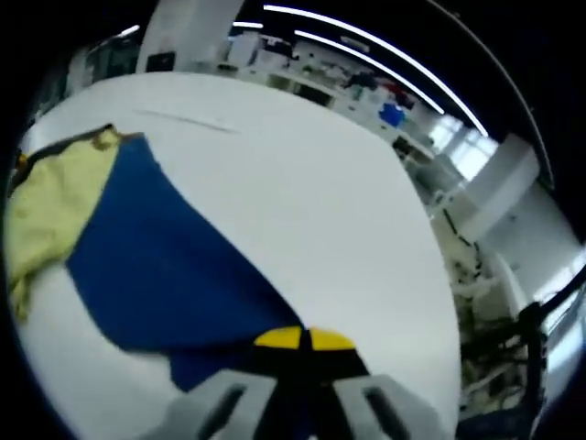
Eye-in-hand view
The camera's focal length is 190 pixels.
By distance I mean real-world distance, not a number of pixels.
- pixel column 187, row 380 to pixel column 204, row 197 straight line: 0.166 m.
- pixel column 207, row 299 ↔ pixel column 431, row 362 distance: 0.241 m.
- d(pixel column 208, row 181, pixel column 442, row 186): 2.226 m.
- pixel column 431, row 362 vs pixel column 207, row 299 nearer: Pixel column 207, row 299.
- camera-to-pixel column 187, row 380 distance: 0.071 m.
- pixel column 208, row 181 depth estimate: 0.194 m.
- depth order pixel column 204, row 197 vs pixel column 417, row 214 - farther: Pixel column 417, row 214.
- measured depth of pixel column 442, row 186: 1.613 m.
